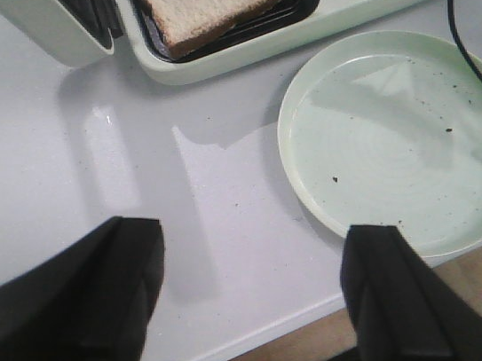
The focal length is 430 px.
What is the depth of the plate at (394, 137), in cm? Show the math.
Physical size ≈ 18.3 cm
Opposite edges: (319, 53), (477, 241)
Apparent size = √((477 − 319)² + (241 − 53)²) = 246 px
Depth = focal length × physical size / apparent size = 430 × 18.3 / 246 = 32.0 cm
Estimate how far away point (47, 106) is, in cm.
37.3
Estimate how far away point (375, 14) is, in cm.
35.4
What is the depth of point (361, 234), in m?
0.107
